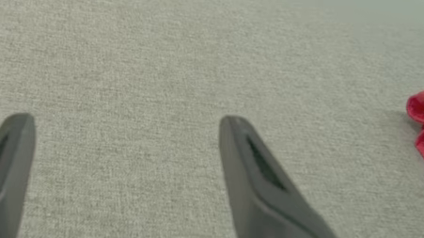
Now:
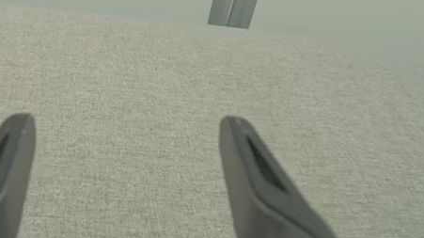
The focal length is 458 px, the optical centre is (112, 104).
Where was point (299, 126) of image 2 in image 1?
[244, 85]
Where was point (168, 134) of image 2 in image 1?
[94, 85]
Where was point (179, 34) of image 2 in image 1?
out of view
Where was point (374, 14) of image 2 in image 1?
out of view
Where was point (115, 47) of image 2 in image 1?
out of view
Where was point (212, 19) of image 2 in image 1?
out of view
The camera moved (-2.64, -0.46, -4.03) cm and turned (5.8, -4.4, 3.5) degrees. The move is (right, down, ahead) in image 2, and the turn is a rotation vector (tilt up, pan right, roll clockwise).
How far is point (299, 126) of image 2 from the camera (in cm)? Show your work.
Same point in image 1: (244, 85)
Lens distortion: small
With the camera's turn undone = (244, 85) rotated by (-5.8, 4.4, -3.5) degrees = (283, 122)
Disparity in x = 283 - 299 = -16 px
Pixels from centre = 283 - 112 = 171 px
Depth = (focal length * move right - pixels from centre * move ahead) / disparity = (458 * (-2.64) - 171 * (-4.03)) / (-16) = (-1209.12 - (-689.13)) / (-16) = -519.99 / (-16) = 32.5 cm
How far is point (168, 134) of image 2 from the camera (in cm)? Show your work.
Same point in image 1: (94, 85)
Lens distortion: small
With the camera's turn undone = (94, 85) rotated by (-5.8, 4.4, -3.5) degrees = (129, 131)
Disparity in x = 129 - 168 = -39 px
Pixels from centre = 129 - 112 = 17 px
Depth = (focal length * move right - pixels from centre * move ahead) / disparity = (458 * (-2.64) - 17 * (-4.03)) / (-39) = (-1209.12 - (-68.51)) / (-39) = -1140.61 / (-39) = 29.2 cm
